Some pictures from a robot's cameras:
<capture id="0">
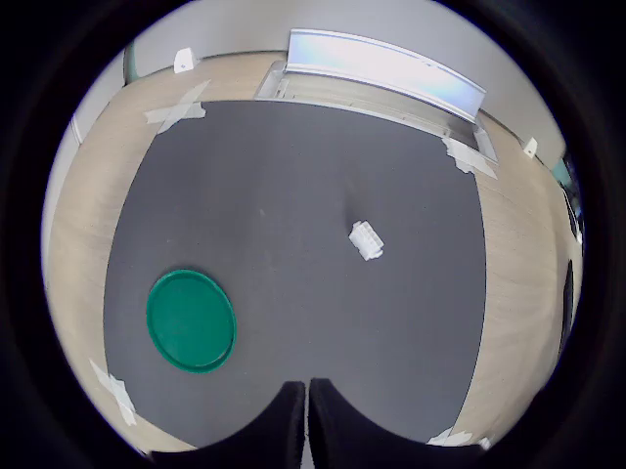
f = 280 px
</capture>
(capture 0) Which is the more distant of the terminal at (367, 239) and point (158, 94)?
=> Of the terminal at (367, 239) and point (158, 94), the more distant from the viewpoint is point (158, 94).
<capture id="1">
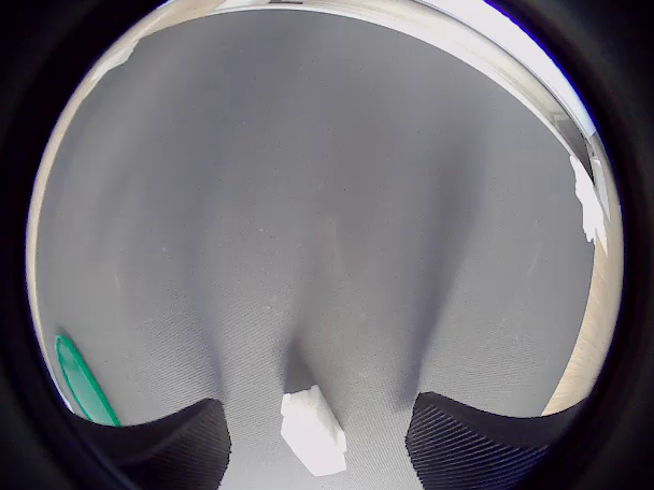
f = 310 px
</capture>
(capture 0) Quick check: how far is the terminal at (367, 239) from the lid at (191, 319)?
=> The real-world distance between the terminal at (367, 239) and the lid at (191, 319) is approximately 15.1 cm.
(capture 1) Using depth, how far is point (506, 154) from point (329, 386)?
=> Point (506, 154) and point (329, 386) sit about 10.5 cm from each other.
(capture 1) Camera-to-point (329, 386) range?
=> The distance between the lens and point (329, 386) is 8.5 cm.
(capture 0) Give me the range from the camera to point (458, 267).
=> From the look of it, point (458, 267) is 22.9 cm from the camera.
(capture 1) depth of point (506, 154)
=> In camera coordinates, point (506, 154) has a depth of 9.0 cm.
